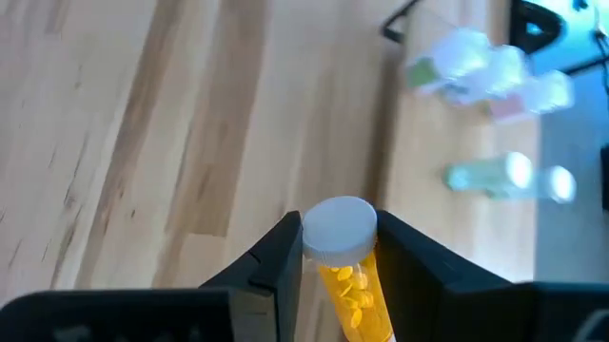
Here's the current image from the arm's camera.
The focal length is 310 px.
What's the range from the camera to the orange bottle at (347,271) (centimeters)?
9.8 centimeters.
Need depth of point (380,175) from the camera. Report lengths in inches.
12.0 inches.
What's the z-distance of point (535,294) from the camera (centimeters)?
3.8 centimeters.
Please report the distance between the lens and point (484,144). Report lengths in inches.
12.0 inches.
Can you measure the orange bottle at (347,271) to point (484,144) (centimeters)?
26.9 centimeters.
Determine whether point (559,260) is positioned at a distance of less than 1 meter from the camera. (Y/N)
N.
